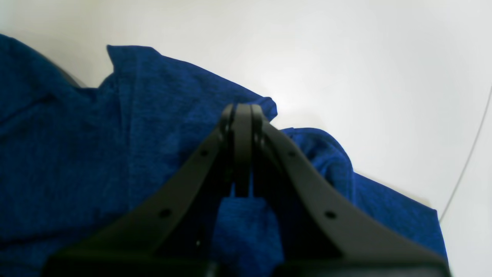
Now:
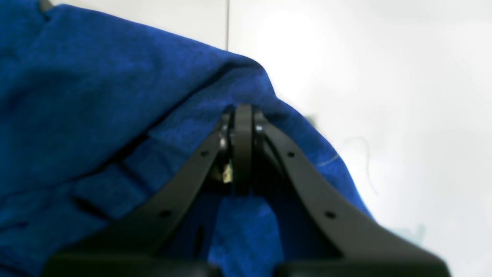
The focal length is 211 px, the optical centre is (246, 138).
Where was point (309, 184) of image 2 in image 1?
on the gripper
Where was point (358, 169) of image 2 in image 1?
out of view
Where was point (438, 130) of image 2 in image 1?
out of view
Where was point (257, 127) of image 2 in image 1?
on the gripper
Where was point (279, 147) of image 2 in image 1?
on the gripper
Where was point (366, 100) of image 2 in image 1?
out of view
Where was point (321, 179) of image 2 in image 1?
on the gripper
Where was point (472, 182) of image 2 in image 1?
out of view
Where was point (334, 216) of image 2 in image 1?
on the gripper
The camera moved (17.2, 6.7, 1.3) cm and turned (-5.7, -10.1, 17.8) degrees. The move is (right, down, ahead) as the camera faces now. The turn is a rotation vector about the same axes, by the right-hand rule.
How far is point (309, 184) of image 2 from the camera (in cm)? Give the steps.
In image 1: it moves with the camera, so can't triangulate
Depth by eye ~ 6.8 cm
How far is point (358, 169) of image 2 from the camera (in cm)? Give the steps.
In image 1: out of view, so can't triangulate
Depth by eye ~ 12.1 cm
